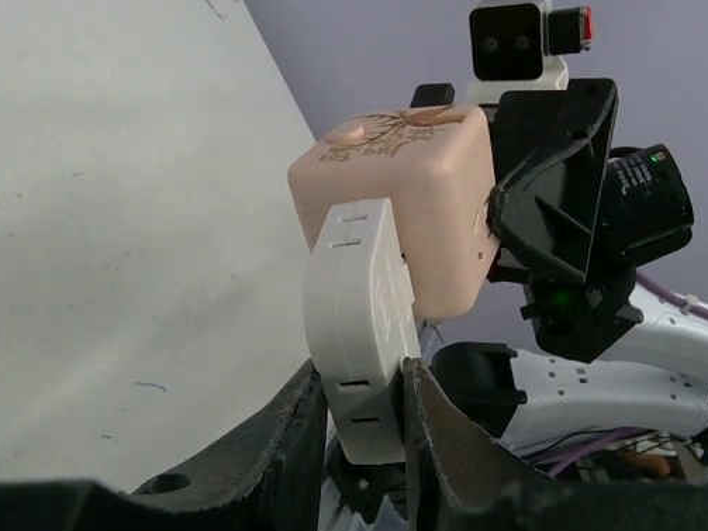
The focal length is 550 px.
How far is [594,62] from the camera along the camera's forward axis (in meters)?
0.635

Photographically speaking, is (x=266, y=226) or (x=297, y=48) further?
(x=297, y=48)

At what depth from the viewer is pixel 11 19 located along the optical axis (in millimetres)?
372

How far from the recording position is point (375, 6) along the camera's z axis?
711mm

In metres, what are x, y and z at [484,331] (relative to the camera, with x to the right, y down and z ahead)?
(0.196, 0.099, 0.807)

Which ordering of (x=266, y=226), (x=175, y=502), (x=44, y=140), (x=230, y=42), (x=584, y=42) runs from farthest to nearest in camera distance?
(x=230, y=42), (x=266, y=226), (x=44, y=140), (x=584, y=42), (x=175, y=502)

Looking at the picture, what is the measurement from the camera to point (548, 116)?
0.881 ft

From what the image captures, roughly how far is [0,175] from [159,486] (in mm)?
309

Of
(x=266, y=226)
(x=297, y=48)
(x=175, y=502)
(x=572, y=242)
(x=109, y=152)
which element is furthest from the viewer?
(x=297, y=48)

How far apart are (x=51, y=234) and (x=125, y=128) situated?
12.3 centimetres

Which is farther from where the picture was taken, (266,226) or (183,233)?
(266,226)

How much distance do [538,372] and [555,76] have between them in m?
0.285

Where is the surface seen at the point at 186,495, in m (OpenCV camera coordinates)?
(-0.020, 0.028, 0.067)

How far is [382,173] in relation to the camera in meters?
0.161

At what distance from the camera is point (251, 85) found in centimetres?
63.1

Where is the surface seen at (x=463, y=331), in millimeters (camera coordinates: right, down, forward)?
(166, 100, 818)

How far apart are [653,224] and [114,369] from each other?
1.092 feet

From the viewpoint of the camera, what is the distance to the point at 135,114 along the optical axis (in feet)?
1.438

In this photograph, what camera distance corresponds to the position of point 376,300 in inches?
4.83

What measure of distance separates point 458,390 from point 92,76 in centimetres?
37.8

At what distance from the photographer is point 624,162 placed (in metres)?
0.322

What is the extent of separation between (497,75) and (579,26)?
0.161ft

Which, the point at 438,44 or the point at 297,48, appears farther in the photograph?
the point at 297,48
